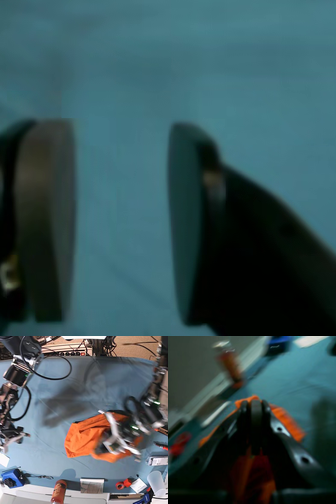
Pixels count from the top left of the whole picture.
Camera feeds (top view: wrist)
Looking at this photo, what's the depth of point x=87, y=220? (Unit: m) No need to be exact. roughly 0.20 m
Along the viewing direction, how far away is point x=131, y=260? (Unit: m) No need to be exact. roughly 0.20 m
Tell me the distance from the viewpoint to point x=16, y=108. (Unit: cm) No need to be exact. roughly 21 cm
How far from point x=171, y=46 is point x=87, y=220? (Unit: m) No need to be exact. roughly 0.09 m
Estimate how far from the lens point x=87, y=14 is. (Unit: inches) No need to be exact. roughly 9 in
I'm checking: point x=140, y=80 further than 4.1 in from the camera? yep
